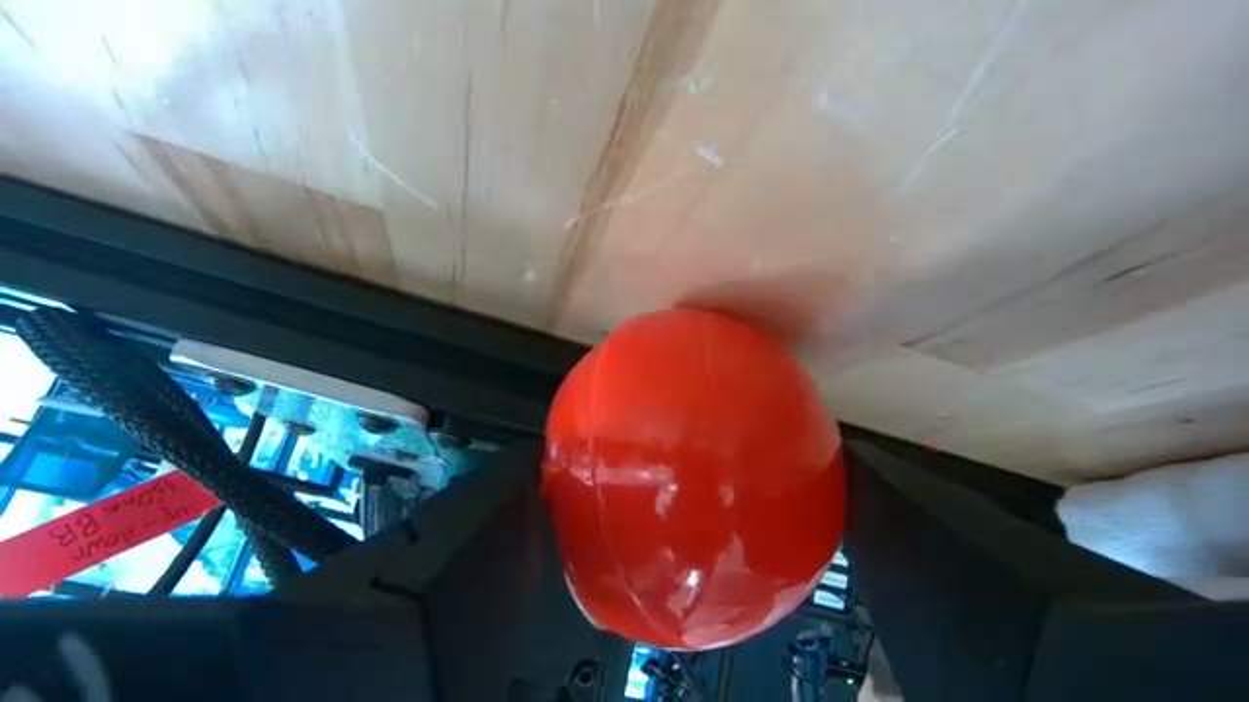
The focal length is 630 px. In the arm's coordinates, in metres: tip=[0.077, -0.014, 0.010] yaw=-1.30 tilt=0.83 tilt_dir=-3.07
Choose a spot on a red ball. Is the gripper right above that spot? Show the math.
Red ball: pixel (693, 478)
Spot straight below the gripper: (713, 326)
Offset right in the picture ≈ 0.000 m
Offset up in the picture ≈ 0.023 m (measured in the arm's xy plane; from this camera angle, the point appears below the landing spot)
Picture right, in the arm's axes = (cos(yaw), sin(yaw)) = (cos(-1.30), sin(-1.30)) = (0.267, -0.964)
Picture up, in the arm's axes = (-sin(yaw), cos(yaw)) = (0.964, 0.267)
Move = offset right × picture right + offset up × picture up = 0.000 × (0.267, -0.964) + 0.023 × (0.964, 0.267) = (0.022, 0.006) m
New position = tip + move = (0.077, -0.014) + (0.022, 0.006) = (0.099, -0.008) m
Distance to move = √(0.022² + 0.006²) = 0.023 m
Lined up (within 0.02 m)? 0.023 ≥ 0.02, so no
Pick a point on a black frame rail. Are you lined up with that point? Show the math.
Black frame rail: pixel (280, 287)
Spot straight below the gripper: (713, 326)
Offset right in the picture ≈ -0.088 m
Offset up in the picture ≈ -0.004 m
Picture right, in the arm's axes = (cos(yaw), sin(yaw)) = (cos(-1.30), sin(-1.30)) = (0.267, -0.964)
Picture up, in the arm's axes = (-sin(yaw), cos(yaw)) = (0.964, 0.267)
Move = offset right × picture right + offset up × picture up = -0.088 × (0.267, -0.964) + (-0.004) × (0.964, 0.267) = (-0.027, 0.084) m
New position = tip + move = (0.077, -0.014) + (-0.027, 0.084) = (0.050, 0.070) m
Distance to move = √((-0.027)² + 0.084²) = 0.088 m
Lined up (within 0.02 m)? 0.088 ≥ 0.02, so no
